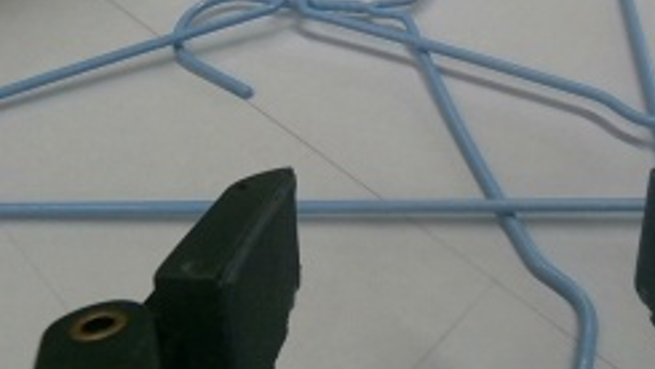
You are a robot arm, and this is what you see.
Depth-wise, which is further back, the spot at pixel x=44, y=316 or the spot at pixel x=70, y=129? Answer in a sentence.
Ranking the spot at pixel x=44, y=316 and the spot at pixel x=70, y=129 by depth, the farther comes out as the spot at pixel x=70, y=129.
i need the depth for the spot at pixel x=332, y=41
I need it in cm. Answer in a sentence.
Along the camera's viewing axis, the spot at pixel x=332, y=41 is 25.0 cm out.
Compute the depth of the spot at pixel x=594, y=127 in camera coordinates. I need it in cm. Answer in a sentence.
The picture puts the spot at pixel x=594, y=127 at a depth of 19.9 cm.
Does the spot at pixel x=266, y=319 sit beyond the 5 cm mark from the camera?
Yes
